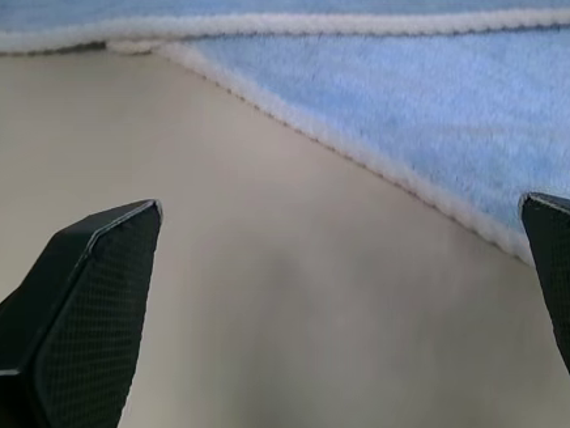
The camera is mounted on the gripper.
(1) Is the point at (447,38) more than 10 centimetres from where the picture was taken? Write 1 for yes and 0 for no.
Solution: 1
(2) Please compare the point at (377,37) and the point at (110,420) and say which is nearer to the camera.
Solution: the point at (110,420)
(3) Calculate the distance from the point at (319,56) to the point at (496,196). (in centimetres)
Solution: 9.6 centimetres
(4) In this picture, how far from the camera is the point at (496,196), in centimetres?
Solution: 17.4 centimetres
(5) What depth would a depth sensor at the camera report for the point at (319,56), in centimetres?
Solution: 22.0 centimetres
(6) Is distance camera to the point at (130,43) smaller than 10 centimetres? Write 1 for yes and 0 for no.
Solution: 0
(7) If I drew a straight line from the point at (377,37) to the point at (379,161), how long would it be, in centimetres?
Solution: 7.5 centimetres
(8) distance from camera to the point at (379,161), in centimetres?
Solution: 18.6 centimetres
